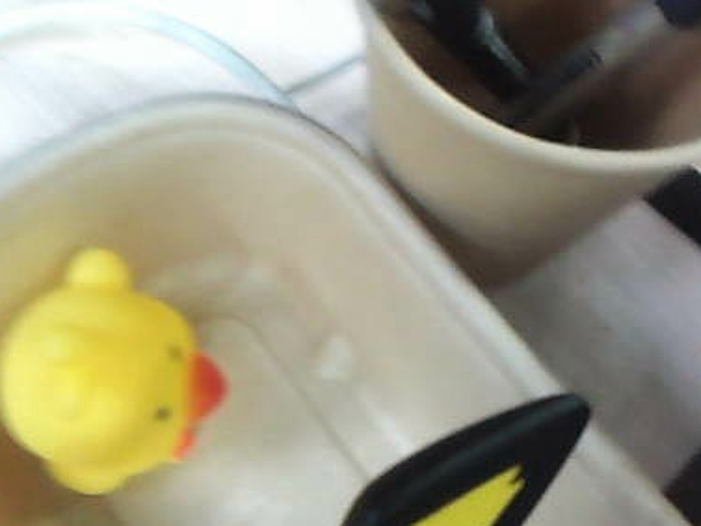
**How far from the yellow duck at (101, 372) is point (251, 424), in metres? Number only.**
0.054

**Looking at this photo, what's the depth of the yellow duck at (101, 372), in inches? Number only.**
5.6

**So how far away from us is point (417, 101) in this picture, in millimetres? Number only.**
118

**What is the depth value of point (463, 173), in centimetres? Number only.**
13.4

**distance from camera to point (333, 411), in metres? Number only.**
0.191

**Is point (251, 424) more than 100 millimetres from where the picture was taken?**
yes

